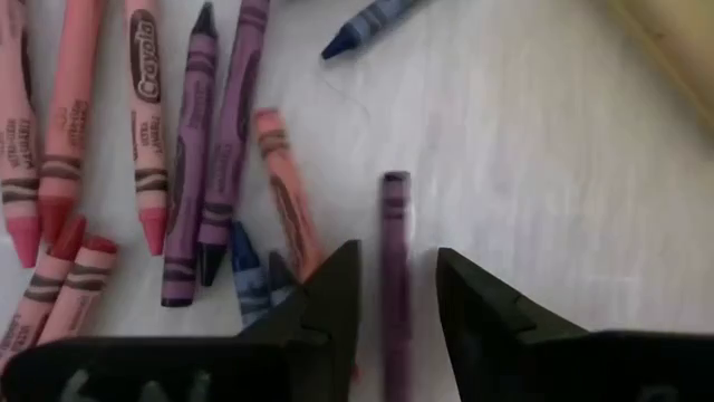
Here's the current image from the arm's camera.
which farther pixel (418, 27) or pixel (171, 216):
pixel (418, 27)
camera range to pixel (117, 88) (mm):
122
foreground pick, pixel (520, 87) vs pixel (143, 165):
pixel (143, 165)
straight-line distance pixel (171, 216) to pixel (143, 165) (mm):
17
true distance pixel (138, 180) to pixel (520, 87) (mm):
132
Euclidean pixel (117, 88)–pixel (418, 27) (mm):
107
